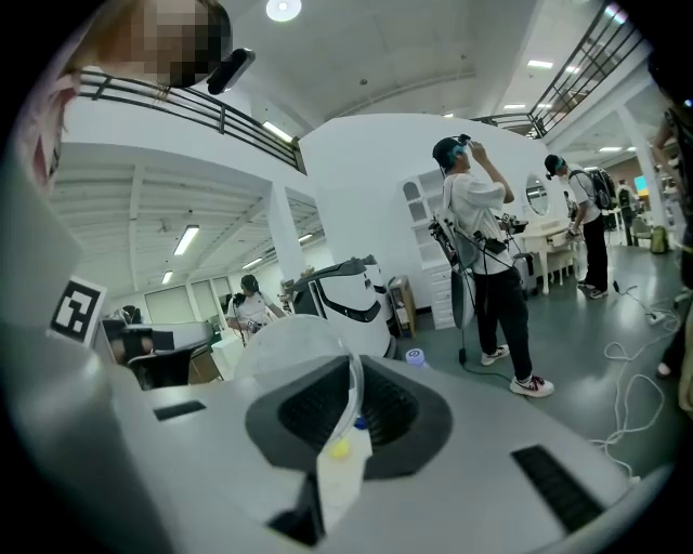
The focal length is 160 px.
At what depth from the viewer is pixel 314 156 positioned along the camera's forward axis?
2.442 meters

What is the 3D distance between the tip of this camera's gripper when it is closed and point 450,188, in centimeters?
106.2

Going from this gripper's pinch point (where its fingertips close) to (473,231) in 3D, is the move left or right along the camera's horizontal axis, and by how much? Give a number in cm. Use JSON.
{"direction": "right", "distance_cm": 69.2}

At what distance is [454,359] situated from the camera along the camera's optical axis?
1154 millimetres

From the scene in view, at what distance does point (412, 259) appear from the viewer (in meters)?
2.158

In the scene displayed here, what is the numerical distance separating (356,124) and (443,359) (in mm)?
3373

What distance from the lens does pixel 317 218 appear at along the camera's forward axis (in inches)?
156.24

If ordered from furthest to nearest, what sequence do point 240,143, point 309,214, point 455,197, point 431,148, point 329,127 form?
point 309,214 → point 329,127 → point 431,148 → point 240,143 → point 455,197

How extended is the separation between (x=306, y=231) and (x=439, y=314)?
3.974m

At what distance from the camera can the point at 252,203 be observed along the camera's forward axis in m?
2.391

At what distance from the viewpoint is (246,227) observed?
3025mm

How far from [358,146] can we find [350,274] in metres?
2.206

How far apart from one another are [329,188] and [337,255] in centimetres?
111.0

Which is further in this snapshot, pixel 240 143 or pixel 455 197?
pixel 240 143

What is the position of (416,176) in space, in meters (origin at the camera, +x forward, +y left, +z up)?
(1.797, -0.786, 1.236)

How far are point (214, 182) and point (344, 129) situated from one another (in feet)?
7.012

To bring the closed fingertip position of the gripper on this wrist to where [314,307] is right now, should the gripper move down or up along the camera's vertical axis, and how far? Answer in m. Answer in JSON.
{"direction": "down", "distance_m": 0.205}

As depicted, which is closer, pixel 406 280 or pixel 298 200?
pixel 406 280

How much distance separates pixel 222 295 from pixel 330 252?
16.088ft

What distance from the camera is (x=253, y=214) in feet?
8.059

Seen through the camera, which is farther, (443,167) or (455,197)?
(443,167)

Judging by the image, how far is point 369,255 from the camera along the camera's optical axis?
6.733ft

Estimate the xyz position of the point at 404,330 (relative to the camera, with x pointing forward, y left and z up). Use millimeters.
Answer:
(1730, -567, -628)

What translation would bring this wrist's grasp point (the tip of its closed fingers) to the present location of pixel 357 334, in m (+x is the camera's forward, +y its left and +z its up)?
(1.054, -0.036, -0.392)

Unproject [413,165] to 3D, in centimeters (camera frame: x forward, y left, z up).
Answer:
(192.6, -81.7, 152.0)

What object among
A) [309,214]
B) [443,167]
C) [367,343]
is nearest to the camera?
[443,167]

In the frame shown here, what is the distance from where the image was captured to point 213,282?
4.599 metres
